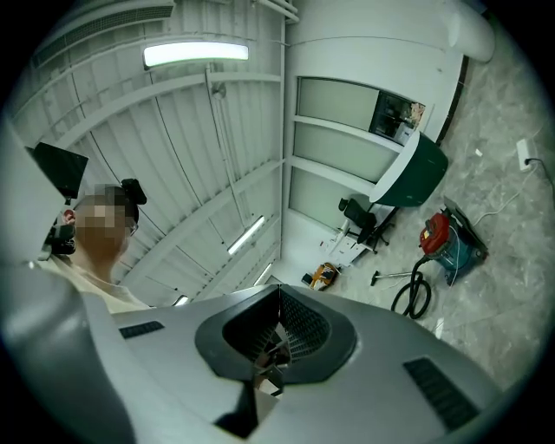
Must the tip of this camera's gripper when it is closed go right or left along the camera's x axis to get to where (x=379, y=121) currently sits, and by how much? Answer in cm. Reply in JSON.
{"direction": "right", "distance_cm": 166.8}

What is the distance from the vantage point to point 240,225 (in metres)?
3.044

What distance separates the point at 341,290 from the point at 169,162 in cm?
427.7

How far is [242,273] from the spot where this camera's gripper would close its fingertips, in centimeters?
483.9

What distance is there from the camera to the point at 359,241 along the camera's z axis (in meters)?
2.360

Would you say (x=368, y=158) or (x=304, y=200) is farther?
(x=304, y=200)

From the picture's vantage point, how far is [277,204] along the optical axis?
13.486 ft

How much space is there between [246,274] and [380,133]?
5.531m

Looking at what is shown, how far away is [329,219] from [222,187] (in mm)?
2891

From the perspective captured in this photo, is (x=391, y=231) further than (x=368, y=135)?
Yes

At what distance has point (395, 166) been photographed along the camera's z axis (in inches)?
62.09

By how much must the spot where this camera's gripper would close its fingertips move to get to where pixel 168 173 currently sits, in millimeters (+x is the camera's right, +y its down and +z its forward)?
(-1343, -669, 1183)

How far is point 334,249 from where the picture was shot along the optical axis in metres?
3.271

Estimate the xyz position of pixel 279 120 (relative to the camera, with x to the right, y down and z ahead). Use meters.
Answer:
(0.027, -2.014, 2.195)

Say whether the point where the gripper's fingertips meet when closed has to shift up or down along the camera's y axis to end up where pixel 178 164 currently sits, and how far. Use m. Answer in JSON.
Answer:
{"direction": "up", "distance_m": 0.790}

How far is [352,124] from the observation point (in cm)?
181.2

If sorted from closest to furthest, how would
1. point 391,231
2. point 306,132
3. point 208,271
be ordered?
1. point 391,231
2. point 306,132
3. point 208,271

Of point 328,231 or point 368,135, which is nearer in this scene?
point 368,135

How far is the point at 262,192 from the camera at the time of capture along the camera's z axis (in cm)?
318.5

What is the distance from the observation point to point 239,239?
2.723 m

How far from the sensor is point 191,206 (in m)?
1.795

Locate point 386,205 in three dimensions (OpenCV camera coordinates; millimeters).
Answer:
(1650, -273, 1674)

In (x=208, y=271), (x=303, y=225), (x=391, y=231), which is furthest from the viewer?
(x=303, y=225)

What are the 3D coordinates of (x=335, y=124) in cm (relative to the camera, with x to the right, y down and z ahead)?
(100.4, -174.2, 190.3)

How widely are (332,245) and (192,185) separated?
362.4 cm

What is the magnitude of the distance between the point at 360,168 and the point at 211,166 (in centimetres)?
269.2

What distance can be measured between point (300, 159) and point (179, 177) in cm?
243.7
